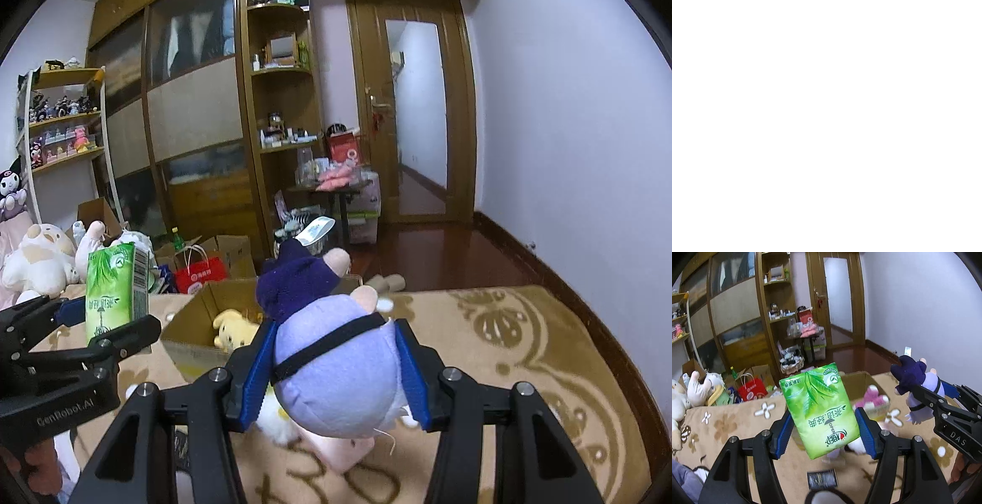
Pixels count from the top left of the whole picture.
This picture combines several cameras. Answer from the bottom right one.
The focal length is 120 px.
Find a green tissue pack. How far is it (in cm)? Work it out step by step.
Position in the image: (820, 409)
Edge pixels: (793, 420), (849, 400)
Size in the image = sqrt((849 - 793)^2 + (420 - 400)^2) = 59 px
Physical size: about 4.8 cm
Distance = focal length * physical size / size in the image = 120 * 4.8 / 59 = 9.8 cm
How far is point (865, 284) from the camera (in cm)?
149.7
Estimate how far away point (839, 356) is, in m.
1.804
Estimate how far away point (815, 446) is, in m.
0.083
